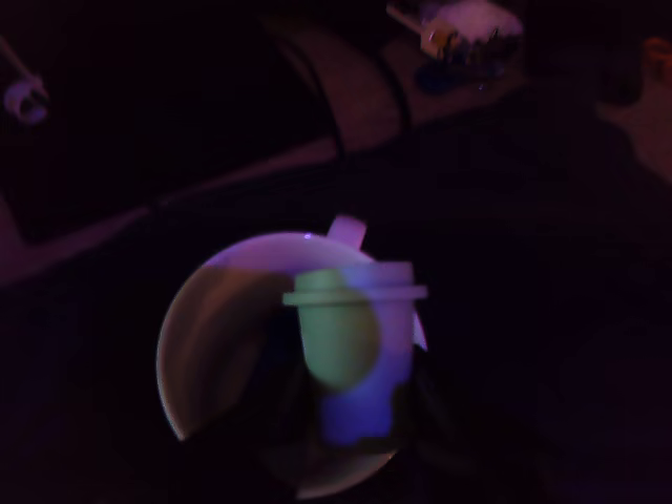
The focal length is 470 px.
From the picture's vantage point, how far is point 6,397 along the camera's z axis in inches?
7.37

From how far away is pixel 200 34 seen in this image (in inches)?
12.27

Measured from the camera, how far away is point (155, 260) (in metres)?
0.23

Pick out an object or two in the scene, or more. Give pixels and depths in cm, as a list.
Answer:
- pale lavender coffee capsule (361,357): 10.7 cm

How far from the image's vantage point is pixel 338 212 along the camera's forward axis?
0.847 ft

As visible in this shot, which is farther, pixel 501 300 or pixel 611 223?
pixel 611 223

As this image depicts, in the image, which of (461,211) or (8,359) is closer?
(8,359)

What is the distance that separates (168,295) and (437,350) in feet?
0.43

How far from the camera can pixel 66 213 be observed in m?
0.23

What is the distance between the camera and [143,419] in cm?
19.4

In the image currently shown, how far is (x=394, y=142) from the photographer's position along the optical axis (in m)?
0.28

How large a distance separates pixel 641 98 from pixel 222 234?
0.34m

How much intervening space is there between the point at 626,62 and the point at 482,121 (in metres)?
0.14

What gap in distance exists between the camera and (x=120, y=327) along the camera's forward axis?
0.21 metres

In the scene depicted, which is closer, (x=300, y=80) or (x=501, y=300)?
(x=501, y=300)

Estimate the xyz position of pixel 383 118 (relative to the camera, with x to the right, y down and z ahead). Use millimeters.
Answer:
(29, -90, 308)

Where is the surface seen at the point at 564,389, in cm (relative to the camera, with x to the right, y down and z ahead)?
(11.0, 6.5, 23.3)

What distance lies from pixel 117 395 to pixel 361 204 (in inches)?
5.94
